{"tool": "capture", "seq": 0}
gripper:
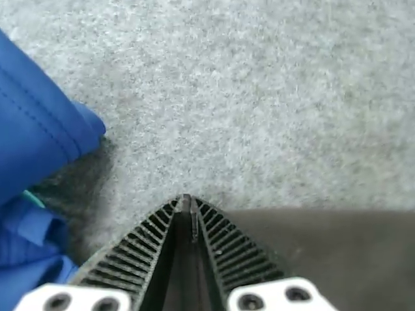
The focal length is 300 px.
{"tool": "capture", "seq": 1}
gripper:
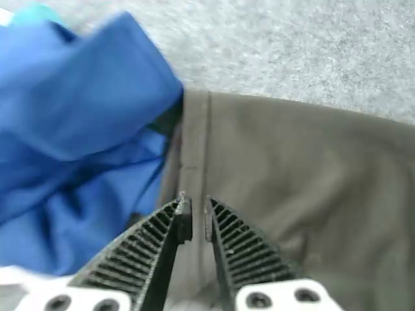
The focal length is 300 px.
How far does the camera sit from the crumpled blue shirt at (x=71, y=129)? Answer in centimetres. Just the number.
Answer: 14.6
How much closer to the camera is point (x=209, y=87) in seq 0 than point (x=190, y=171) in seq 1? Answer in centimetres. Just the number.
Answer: 5.7
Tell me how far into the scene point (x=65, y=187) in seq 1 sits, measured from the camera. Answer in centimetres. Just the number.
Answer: 17.7
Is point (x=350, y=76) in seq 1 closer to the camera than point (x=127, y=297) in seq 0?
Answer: No.
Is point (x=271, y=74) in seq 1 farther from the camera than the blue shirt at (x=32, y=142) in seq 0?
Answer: Yes.
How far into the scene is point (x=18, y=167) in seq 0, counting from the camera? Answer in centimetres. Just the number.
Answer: 10.2
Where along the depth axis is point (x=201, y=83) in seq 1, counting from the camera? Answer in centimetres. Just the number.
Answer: 22.9
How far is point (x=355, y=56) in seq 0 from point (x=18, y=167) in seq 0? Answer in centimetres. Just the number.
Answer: 16.5
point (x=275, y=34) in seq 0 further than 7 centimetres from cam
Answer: Yes.
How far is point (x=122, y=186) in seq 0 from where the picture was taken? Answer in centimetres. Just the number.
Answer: 14.0
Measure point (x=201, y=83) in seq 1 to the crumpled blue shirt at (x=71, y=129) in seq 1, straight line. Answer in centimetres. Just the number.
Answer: 11.2
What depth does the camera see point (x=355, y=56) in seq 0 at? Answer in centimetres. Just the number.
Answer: 16.0
